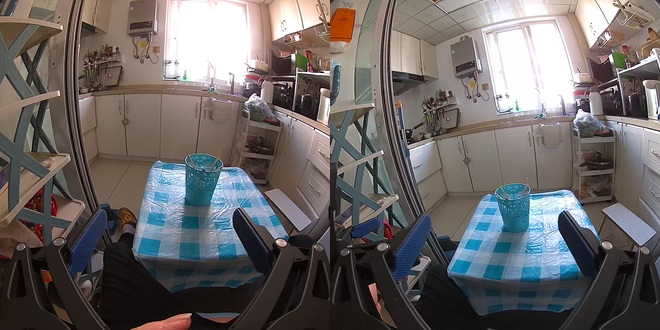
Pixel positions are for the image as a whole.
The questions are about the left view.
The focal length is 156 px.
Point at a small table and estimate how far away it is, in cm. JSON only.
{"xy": [170, 241], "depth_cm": 41.7}
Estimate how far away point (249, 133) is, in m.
1.339
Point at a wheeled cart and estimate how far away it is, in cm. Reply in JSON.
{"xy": [257, 156], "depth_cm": 123.9}
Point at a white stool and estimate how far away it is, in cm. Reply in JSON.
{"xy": [288, 209], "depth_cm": 72.6}
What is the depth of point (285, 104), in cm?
118.0
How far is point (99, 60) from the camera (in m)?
1.558
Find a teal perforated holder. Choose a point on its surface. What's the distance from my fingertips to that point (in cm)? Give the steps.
Where the fingertips would meet: at (168, 205), depth ~ 13.1 cm
Teal perforated holder: at (203, 179), depth ~ 49.0 cm
Forward = object depth - fingertip depth = 49.0 - 13.1 = 35.9 cm
Right of the fingertips ~ 11.3 cm
Down from the fingertips ~ 1.1 cm
Distance = sqrt(forward**2 + right**2 + down**2) = sqrt(35.9**2 + 11.3**2 + 1.1**2) = 37.7 cm
